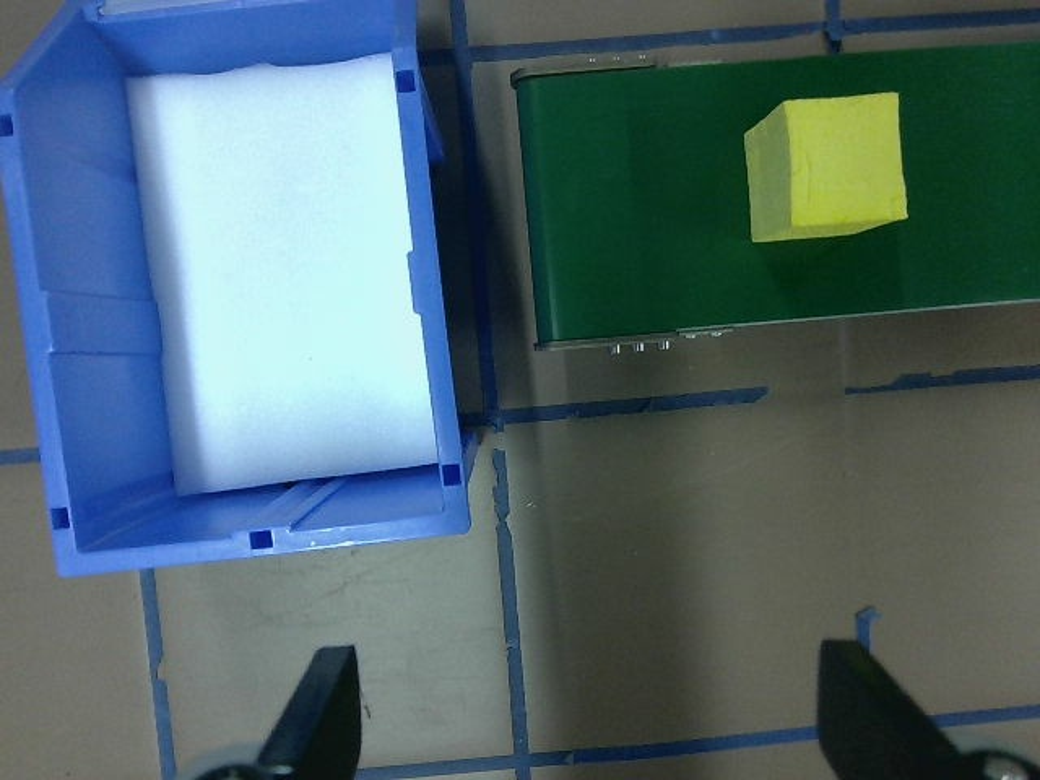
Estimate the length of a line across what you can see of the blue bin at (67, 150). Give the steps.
True span ≈ 20.0 cm
Edges: (18, 293), (435, 250)
Span in the image = sqrt((435 - 18)^2 + (293 - 250)^2) = 419 px
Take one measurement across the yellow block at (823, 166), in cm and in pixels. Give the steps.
True span ≈ 7.7 cm
Edges: (748, 173), (900, 160)
Span in the image = sqrt((900 - 748)^2 + (173 - 160)^2) = 153 px
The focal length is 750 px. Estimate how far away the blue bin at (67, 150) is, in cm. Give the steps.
Distance = focal length * true span / span in the image = 750 * 20.0 / 419 = 35.8 cm
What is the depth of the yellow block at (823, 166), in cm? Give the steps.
Distance = focal length * true span / span in the image = 750 * 7.7 / 153 = 37.7 cm
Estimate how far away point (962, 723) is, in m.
0.52
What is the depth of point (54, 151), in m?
0.38
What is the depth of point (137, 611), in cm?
50.6
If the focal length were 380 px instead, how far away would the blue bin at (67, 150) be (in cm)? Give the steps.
Distance = focal length * true span / span in the image = 380 * 20.0 / 419 = 18.1 cm
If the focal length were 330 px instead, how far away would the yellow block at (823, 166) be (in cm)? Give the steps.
Distance = focal length * true span / span in the image = 330 * 7.7 / 153 = 16.6 cm
